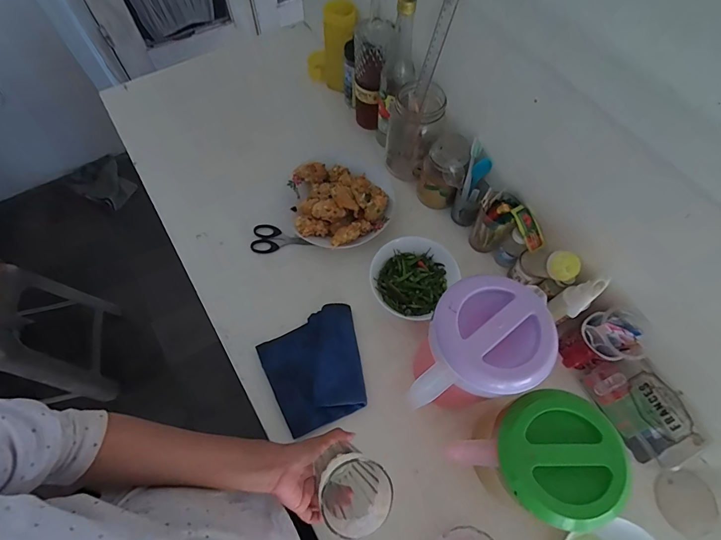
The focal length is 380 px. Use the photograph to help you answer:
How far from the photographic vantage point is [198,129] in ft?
3.442

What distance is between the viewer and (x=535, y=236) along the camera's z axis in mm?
596

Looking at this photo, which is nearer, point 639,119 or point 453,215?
point 639,119

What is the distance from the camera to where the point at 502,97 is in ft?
1.936

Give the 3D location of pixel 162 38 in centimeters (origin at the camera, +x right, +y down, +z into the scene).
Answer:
(-75.8, -88.5, 146.2)

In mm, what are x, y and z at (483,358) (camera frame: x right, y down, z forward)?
(123, 89, 383)

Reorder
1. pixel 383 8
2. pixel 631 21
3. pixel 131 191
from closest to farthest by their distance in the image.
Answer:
pixel 631 21 < pixel 383 8 < pixel 131 191

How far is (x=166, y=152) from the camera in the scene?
42.12 inches

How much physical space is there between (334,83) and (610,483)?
90.1cm

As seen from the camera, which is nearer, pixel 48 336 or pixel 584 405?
pixel 584 405

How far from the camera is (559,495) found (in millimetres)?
398

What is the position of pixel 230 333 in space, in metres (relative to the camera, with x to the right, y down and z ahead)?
(-0.209, 0.102, 0.613)

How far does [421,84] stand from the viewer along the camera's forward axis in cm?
62.9

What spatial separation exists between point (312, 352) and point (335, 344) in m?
0.038

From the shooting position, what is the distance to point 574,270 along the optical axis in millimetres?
546

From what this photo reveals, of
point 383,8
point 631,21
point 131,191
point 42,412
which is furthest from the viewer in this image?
point 131,191

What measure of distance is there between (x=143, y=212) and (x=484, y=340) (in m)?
1.394

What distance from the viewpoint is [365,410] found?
0.565 meters

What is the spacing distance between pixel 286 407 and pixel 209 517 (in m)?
0.201

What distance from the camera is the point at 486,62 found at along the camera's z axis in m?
0.570

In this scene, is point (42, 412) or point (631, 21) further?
point (631, 21)

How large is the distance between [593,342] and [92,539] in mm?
575

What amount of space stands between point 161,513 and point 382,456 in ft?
0.897
